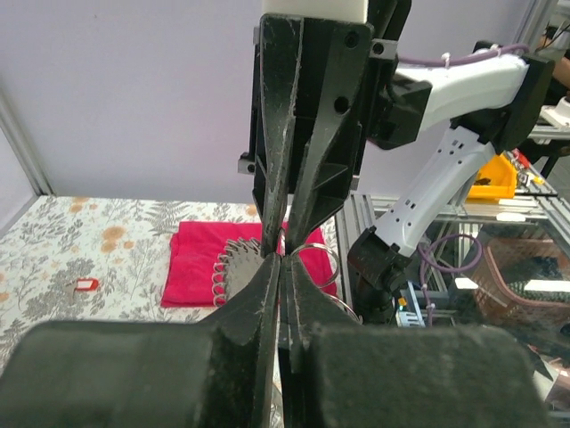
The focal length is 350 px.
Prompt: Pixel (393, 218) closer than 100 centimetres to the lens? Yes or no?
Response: Yes.

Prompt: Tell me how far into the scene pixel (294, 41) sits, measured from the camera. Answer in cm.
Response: Around 17.3 centimetres.

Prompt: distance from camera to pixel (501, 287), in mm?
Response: Around 671 millimetres.

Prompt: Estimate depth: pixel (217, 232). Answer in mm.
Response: Around 715 millimetres.

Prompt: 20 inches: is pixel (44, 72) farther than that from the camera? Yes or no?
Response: Yes.

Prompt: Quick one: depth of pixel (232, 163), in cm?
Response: Around 82.4 centimetres.

